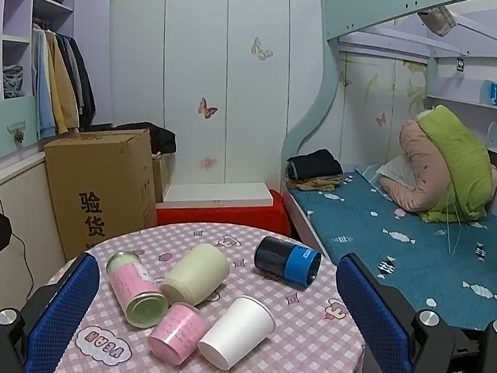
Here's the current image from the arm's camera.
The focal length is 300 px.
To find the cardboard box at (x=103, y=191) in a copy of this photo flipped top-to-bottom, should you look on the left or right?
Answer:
left
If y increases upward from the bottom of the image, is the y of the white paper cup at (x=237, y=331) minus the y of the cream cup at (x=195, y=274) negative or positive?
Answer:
negative
